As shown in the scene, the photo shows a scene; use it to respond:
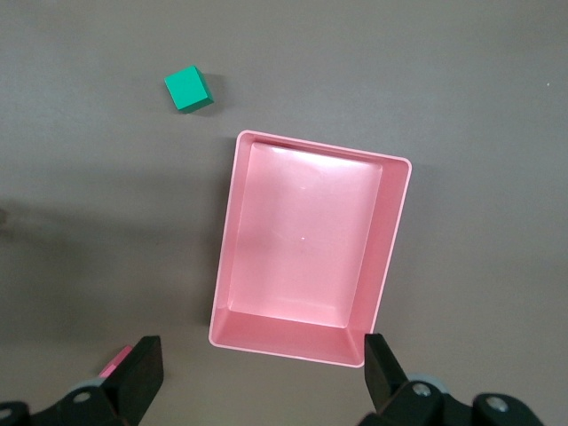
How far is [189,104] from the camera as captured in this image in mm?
500

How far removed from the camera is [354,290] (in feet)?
1.982

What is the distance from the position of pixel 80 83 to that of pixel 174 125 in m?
0.160

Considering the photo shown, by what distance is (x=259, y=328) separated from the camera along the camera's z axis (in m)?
0.573

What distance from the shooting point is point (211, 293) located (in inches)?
23.80

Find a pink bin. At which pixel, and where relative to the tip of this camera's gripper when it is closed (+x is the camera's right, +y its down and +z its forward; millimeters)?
[306,240], offset (46, -16, 423)

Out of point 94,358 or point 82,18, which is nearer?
point 82,18

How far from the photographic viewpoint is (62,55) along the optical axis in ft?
1.743

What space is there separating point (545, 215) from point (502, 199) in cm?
8.1

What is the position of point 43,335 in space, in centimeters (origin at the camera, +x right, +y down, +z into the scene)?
(-44.2, 21.9, 61.8)

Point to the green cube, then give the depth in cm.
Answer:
(187, 89), 49.6 cm

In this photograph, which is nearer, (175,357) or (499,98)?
(499,98)

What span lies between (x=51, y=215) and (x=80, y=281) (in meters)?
0.124

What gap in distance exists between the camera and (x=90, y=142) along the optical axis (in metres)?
0.556

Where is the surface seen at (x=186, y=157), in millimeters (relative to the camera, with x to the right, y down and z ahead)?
(-162, -93, 561)

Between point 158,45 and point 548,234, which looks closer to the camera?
point 158,45

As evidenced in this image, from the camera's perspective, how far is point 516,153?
56.1 centimetres

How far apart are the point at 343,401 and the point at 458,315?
0.268 metres

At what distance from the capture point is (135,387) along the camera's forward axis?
12.2 centimetres
